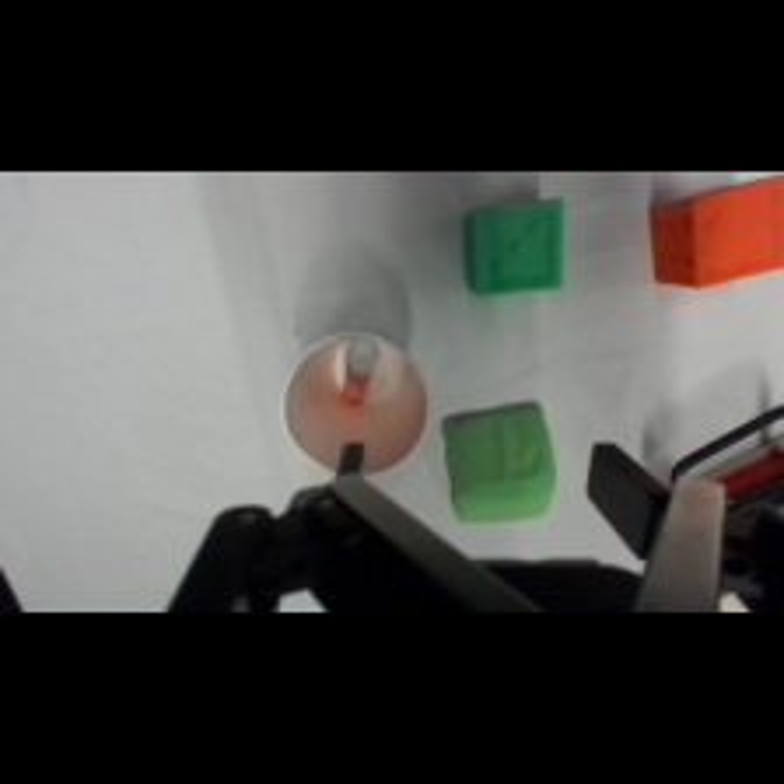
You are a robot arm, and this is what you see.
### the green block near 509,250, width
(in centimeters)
5.9 centimeters or so.

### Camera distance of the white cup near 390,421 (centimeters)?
30.7 centimeters, roughly.

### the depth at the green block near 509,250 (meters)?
Depth: 0.273 meters.

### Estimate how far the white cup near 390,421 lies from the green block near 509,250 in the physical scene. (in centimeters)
Estimated: 14.1 centimeters.

